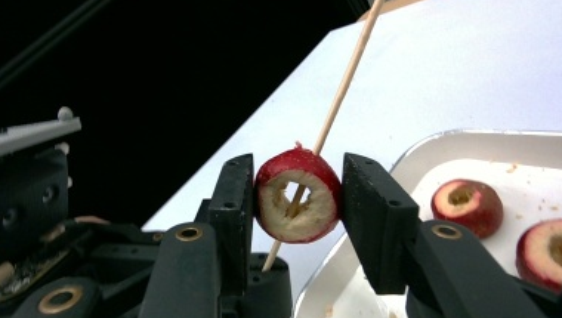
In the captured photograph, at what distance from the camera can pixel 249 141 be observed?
0.445 meters

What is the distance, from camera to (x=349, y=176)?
0.092m

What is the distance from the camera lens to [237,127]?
4.527ft

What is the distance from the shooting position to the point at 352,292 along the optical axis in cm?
17.2

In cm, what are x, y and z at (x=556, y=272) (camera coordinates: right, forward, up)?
(9.1, 10.8, -3.7)

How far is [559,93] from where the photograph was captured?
0.185m

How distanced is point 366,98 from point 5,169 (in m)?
0.286

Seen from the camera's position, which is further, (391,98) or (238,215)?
(391,98)

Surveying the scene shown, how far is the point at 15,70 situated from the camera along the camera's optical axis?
0.986 metres

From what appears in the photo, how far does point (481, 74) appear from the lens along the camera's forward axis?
240 mm

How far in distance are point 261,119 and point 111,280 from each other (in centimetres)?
36.7

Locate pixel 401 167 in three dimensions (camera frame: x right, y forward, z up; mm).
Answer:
(73, 197, -5)

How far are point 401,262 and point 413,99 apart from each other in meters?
0.228

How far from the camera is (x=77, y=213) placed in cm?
114.2

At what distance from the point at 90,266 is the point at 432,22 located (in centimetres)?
37.8

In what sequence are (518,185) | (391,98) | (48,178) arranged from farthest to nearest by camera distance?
(391,98) > (518,185) > (48,178)

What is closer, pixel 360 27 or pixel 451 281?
pixel 451 281
